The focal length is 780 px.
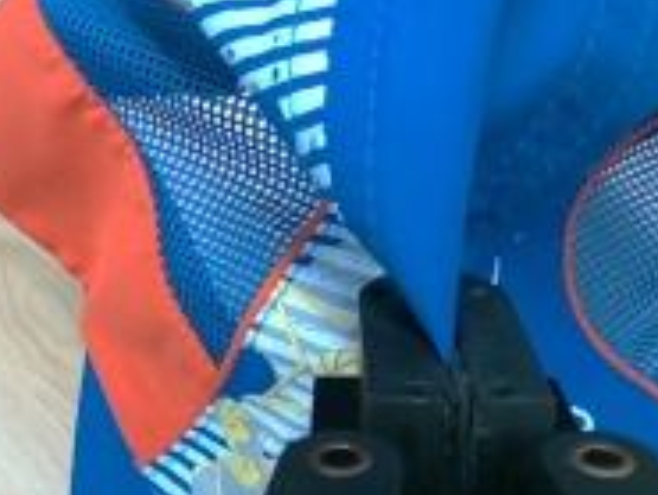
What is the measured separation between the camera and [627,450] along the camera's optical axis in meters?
0.07

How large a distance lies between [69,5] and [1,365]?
0.16m

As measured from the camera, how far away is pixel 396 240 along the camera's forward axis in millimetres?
93

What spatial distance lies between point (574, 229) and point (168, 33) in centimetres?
7.5

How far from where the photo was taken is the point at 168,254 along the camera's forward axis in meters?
0.14

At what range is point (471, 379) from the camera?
0.269 feet

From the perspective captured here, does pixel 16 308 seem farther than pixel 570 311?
Yes

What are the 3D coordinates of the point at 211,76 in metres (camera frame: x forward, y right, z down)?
(0.126, -0.018, -0.027)

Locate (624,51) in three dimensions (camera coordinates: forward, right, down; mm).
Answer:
(110, 42, -28)

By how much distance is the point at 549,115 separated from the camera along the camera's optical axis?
11.4cm

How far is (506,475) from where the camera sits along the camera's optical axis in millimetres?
78

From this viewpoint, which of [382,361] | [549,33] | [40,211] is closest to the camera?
[382,361]

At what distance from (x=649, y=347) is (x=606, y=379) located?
0.036 ft

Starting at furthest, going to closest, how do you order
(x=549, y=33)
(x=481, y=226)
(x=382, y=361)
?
(x=481, y=226), (x=549, y=33), (x=382, y=361)

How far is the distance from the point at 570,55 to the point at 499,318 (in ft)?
0.13

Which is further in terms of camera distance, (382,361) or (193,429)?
(193,429)

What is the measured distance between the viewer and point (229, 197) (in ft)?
0.43

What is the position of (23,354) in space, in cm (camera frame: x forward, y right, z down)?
(25.6, -10.0, 3.5)

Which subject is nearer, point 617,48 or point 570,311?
point 617,48

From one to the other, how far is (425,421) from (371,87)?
0.04 metres

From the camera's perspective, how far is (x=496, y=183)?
122mm

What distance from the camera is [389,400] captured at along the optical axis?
0.262ft
